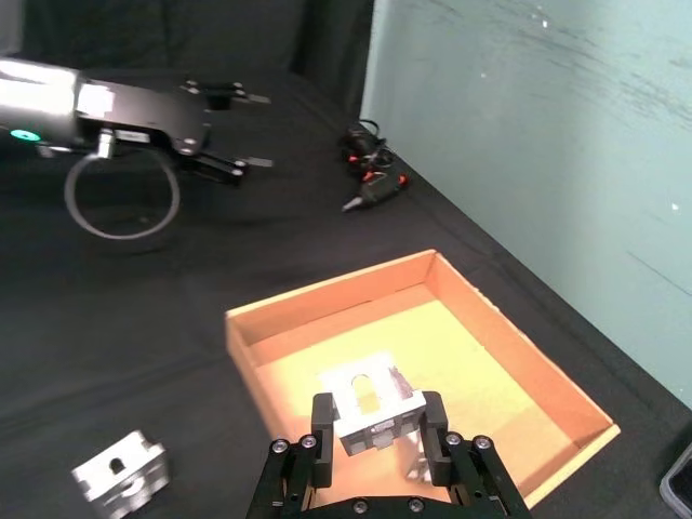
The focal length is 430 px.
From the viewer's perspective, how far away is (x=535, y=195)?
2.484 feet

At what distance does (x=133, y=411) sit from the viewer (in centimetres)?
27.5

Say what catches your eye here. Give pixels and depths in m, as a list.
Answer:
- box floor (466, 357): 0.363 m

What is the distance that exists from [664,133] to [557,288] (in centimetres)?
29.7

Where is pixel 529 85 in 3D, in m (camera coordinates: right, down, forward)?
(0.315, -0.299, 0.723)

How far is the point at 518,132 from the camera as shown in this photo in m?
0.76

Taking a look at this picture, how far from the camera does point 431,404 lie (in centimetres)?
15.1

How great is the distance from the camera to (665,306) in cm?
61.2

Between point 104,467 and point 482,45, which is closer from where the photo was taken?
point 104,467

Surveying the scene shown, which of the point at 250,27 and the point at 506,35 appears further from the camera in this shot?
the point at 250,27

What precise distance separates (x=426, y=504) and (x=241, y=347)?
20.3 cm

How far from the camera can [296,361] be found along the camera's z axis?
1.073 feet

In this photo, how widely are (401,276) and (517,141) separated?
20.11 inches

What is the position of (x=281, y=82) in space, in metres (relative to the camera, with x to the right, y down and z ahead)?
(-0.113, -0.316, 0.754)

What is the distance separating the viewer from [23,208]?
1.298 feet

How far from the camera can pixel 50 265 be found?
351 millimetres

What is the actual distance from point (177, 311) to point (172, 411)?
0.286ft

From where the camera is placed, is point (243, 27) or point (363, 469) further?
point (243, 27)
